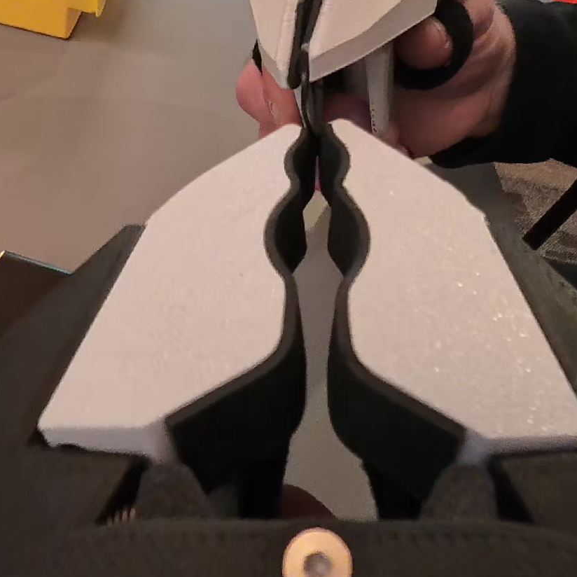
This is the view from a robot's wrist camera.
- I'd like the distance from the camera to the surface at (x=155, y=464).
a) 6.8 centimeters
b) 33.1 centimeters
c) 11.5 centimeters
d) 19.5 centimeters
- a)
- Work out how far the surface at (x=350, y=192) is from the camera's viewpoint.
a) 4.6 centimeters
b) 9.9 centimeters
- b)
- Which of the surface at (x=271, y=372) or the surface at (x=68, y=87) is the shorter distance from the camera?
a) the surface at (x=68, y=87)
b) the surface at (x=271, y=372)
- b)
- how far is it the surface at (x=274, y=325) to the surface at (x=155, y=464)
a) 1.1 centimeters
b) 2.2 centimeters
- b)
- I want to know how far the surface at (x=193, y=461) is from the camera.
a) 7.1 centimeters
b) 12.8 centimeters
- a)
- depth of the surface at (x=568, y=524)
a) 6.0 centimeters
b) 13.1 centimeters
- a)
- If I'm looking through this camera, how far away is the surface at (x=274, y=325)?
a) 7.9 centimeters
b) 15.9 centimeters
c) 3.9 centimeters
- a)
